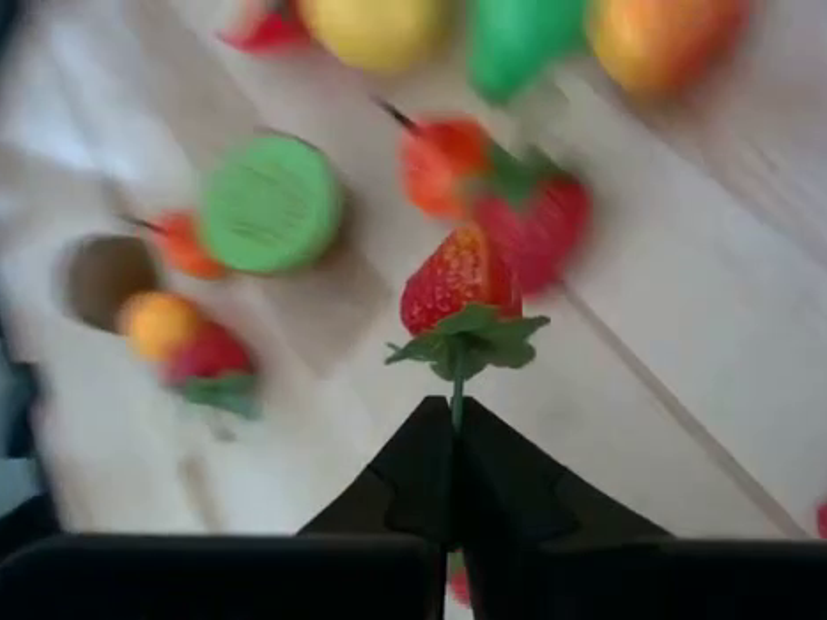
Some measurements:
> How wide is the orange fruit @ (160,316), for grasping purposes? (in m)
About 0.029 metres, judging by the image.
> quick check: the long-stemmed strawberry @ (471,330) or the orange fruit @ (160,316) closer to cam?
Should be the long-stemmed strawberry.
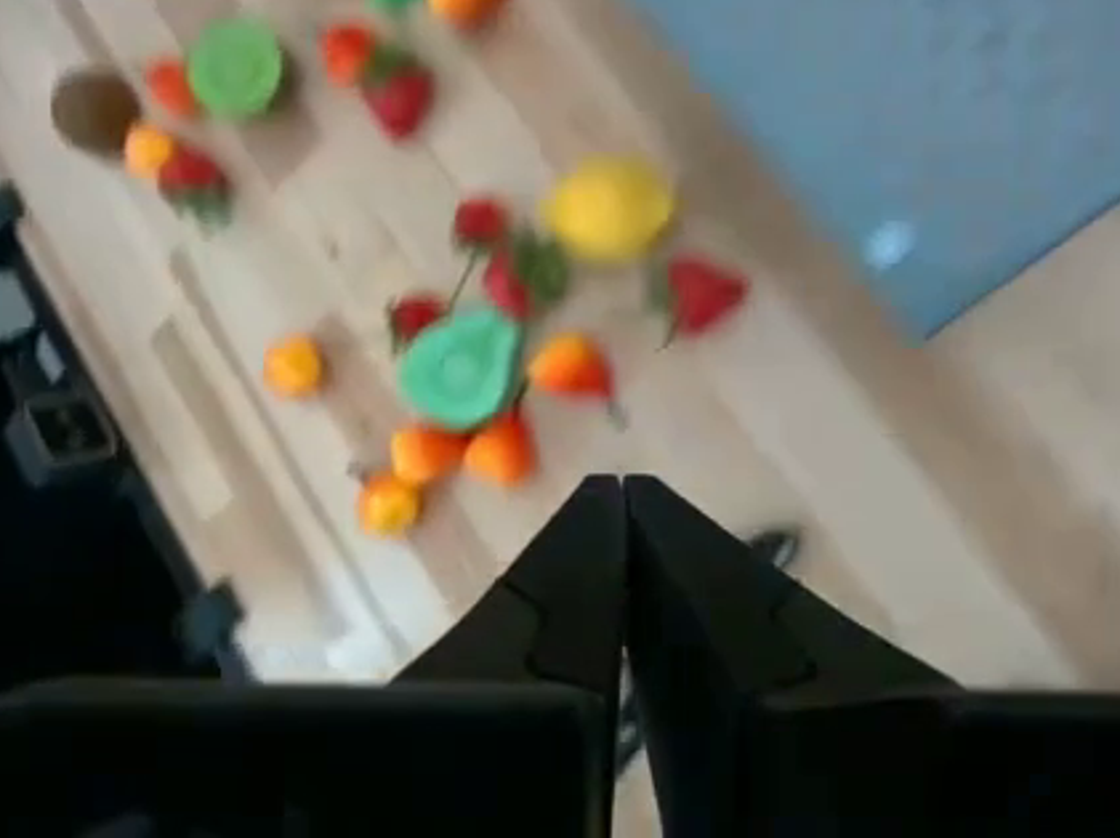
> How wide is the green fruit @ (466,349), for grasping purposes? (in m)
About 0.052 metres, judging by the image.
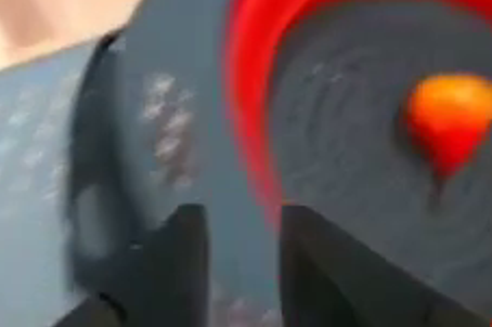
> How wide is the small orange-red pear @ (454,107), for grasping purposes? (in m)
About 0.032 metres, judging by the image.
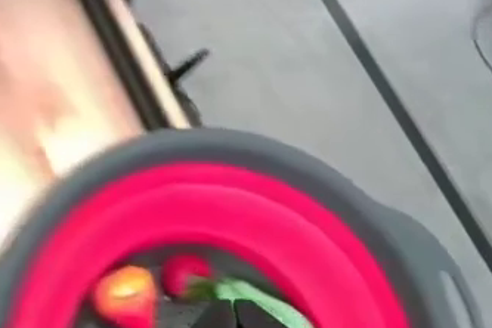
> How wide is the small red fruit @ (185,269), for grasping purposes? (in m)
About 0.028 metres, judging by the image.
